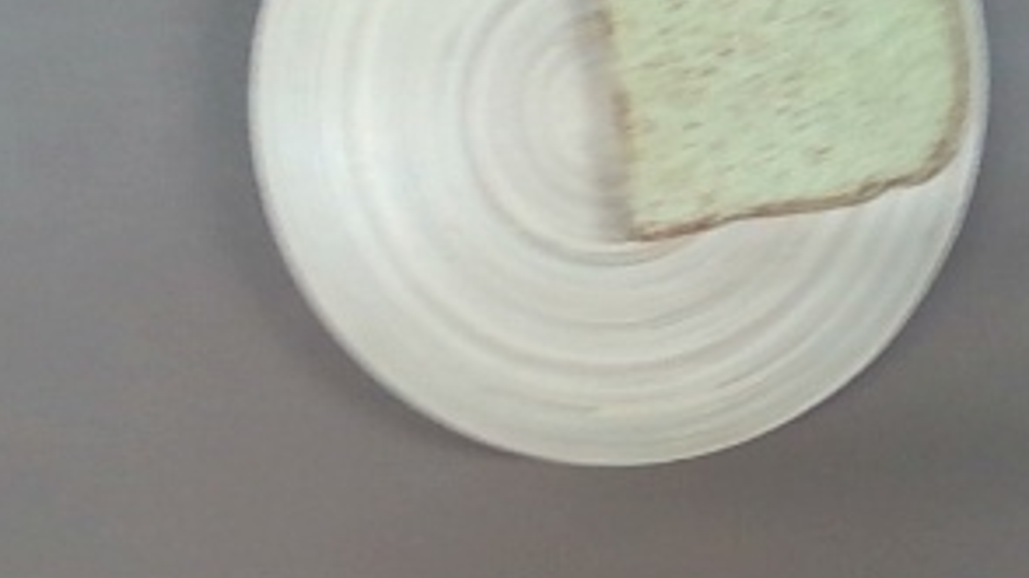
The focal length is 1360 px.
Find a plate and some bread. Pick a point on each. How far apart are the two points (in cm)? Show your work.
Plate: pixel (435, 138), depth: about 58.4 cm
Bread: pixel (792, 68), depth: about 55.6 cm
Gap in the image plane: about 14.9 cm
Depth gap = 58.4 - 55.6 = 2.8 cm
Straight-line distance = sqrt(gap in the image plane^2 + depth gap^2) = sqrt(14.9^2 + 2.8^2) = 15.2 cm
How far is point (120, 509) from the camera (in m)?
0.623
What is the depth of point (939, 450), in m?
0.633
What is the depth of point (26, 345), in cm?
60.6
